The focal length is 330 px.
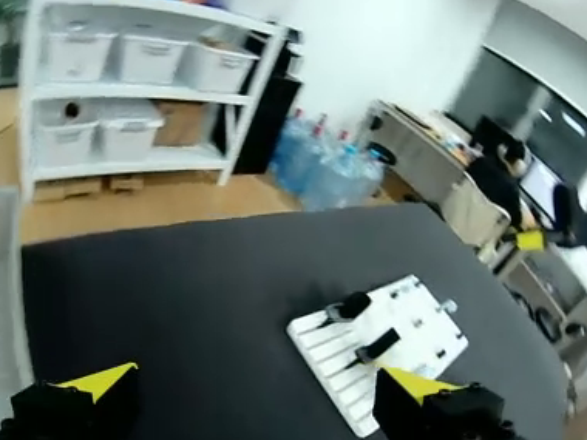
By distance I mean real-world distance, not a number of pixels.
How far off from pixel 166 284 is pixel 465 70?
3483 millimetres

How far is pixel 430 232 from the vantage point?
2.468ft

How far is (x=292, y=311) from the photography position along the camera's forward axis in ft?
1.253

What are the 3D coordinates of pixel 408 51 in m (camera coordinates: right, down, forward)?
(1.057, -1.512, 2.511)

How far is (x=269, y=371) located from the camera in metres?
0.303

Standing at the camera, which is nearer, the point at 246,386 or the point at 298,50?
the point at 246,386

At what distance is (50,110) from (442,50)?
325.4 centimetres

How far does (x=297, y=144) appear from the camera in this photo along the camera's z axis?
2.044 meters

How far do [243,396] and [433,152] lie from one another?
305.0 cm

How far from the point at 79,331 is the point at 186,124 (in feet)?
5.418

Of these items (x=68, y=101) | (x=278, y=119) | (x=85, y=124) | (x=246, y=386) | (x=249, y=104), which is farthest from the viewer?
(x=278, y=119)

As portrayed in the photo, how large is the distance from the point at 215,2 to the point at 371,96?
1.749 metres

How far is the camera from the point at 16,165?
133.3 centimetres

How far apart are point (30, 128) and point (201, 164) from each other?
3.175 feet

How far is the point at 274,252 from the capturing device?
0.454m

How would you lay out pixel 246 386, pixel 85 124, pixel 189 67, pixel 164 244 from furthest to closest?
pixel 189 67 > pixel 85 124 > pixel 164 244 > pixel 246 386

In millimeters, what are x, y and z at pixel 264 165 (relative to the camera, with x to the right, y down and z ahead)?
(-187, -364, 2163)

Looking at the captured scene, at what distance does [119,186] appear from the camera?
1.507m

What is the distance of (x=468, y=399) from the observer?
0.233ft

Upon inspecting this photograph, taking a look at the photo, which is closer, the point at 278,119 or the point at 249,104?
the point at 249,104

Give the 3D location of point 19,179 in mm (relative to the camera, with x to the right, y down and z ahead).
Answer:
(-1444, -260, 1274)

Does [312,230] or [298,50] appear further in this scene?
[298,50]

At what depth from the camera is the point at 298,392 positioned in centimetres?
29.5
